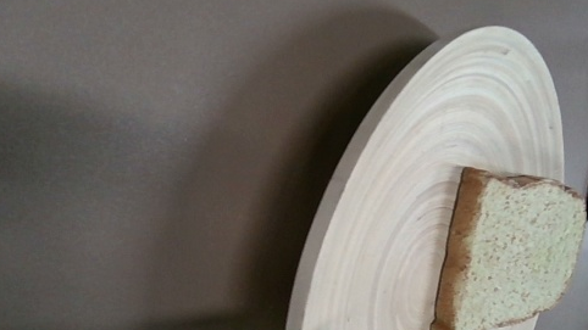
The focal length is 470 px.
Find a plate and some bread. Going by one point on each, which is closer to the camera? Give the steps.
Plate: pixel (436, 171), depth ≈ 27.5 cm
Bread: pixel (511, 257), depth ≈ 33.2 cm
Compare the depths: 27.5 < 33.2
Answer: plate
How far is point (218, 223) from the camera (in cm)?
19.0
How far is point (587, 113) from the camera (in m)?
0.551
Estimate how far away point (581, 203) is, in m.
0.364
